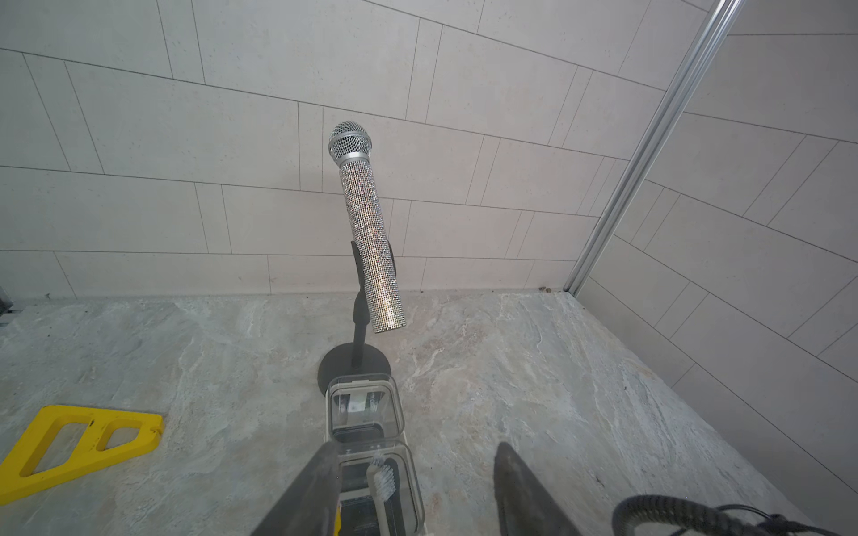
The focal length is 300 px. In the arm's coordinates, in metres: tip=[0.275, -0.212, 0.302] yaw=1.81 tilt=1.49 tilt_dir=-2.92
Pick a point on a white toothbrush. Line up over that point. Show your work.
White toothbrush: at (383, 482)
Where the gripper would land: below the picture
Offset right in the picture ≈ 0.001 m
Offset up in the picture ≈ 0.045 m
Picture right, in the arm's axes = (cos(yaw), sin(yaw)) = (cos(1.81), sin(1.81)) = (-0.237, 0.972)
Picture up, in the arm's axes = (-sin(yaw), cos(yaw)) = (-0.972, -0.237)
Move = offset right × picture right + offset up × picture up = 0.001 × (-0.237, 0.972) + 0.045 × (-0.972, -0.237) = (-0.044, -0.010) m
Target = tip + move = (0.275, -0.212) + (-0.044, -0.010) = (0.231, -0.222) m
Distance to move = √((-0.044)² + (-0.010)²) = 0.045 m
Lined up before moving (within 0.02 m)? 0.045 ≥ 0.02, so no
